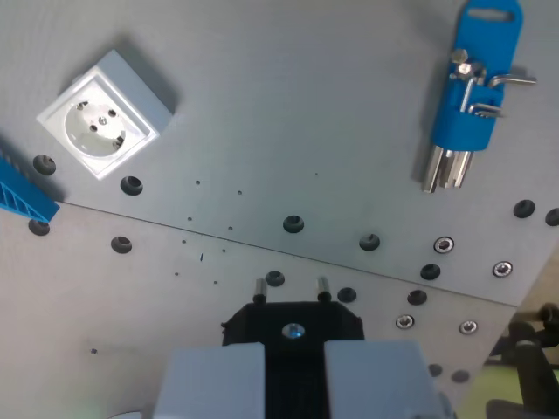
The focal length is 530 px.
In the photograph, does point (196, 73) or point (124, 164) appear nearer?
point (196, 73)

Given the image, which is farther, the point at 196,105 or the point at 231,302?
the point at 231,302

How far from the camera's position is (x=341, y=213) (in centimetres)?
45.4

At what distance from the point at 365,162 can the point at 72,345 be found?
32.9 centimetres

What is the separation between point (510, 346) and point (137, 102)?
1.111 m

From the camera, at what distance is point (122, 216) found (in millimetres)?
456

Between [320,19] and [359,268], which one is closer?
[320,19]

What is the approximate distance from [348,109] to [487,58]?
104 millimetres

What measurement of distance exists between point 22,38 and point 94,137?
0.289ft

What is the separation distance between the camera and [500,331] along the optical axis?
515mm

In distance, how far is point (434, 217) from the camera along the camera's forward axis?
45.6cm

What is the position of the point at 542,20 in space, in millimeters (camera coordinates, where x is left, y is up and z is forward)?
(-188, 139, 382)

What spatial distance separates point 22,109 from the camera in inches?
16.25

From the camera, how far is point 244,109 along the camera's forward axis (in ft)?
1.350

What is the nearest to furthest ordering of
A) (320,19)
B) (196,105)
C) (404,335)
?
(320,19), (196,105), (404,335)

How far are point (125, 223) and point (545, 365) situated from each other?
0.982 metres

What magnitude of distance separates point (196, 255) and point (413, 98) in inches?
8.81

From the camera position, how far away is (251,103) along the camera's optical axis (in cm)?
40.9

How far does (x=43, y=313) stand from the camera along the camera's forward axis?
19.91 inches

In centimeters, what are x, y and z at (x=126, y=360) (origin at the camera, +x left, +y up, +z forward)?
(14.8, -14.1, 53.2)

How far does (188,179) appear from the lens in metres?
0.439

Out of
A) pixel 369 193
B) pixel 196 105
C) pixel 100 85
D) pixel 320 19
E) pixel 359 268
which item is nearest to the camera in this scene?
pixel 100 85

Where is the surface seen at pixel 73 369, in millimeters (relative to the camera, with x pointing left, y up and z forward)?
(202, -153, 539)
